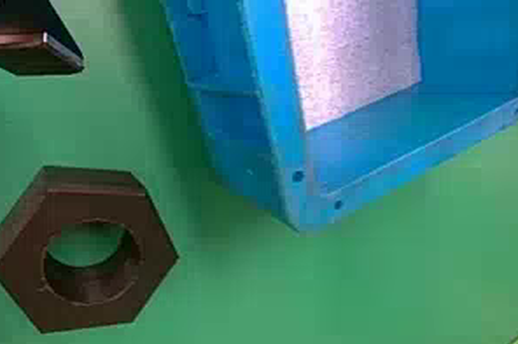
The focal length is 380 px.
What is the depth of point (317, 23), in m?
0.273
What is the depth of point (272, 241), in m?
0.330
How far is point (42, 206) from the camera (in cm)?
18.8
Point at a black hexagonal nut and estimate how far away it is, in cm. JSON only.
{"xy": [81, 206], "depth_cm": 19.7}
